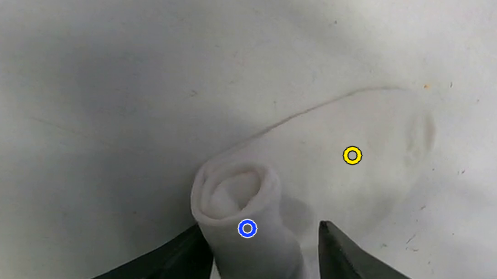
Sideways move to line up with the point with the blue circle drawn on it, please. 4 mm left
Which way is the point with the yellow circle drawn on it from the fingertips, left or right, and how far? 41 mm right
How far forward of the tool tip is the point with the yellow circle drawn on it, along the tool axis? 39 mm
